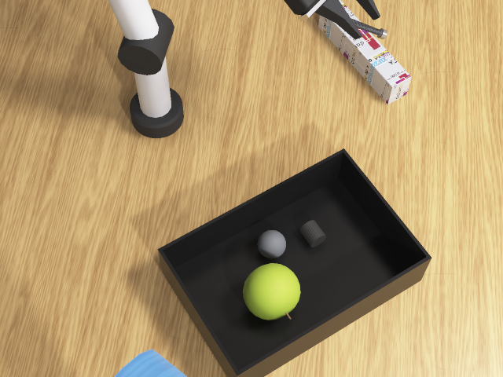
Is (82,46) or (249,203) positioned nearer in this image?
(249,203)

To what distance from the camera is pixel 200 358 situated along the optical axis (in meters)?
1.084

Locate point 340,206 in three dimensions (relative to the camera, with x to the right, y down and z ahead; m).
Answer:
(0.130, 0.026, 1.197)

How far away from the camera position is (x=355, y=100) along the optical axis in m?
1.295

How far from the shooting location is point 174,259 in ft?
3.679

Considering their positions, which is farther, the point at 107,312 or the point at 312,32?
the point at 312,32

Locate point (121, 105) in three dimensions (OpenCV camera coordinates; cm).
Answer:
(-20.3, -13.0, 128.4)

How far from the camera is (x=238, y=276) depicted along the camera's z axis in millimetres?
1140

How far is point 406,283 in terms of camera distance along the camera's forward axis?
110.9 cm

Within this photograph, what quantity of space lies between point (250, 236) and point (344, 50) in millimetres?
364

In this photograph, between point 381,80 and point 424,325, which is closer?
point 424,325

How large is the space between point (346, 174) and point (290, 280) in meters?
0.205

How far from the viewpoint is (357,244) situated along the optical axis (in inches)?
45.91

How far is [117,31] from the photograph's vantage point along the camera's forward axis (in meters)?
1.358

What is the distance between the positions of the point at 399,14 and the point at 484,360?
0.602 metres

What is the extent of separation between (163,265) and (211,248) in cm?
8.9

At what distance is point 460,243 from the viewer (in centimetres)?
117.2
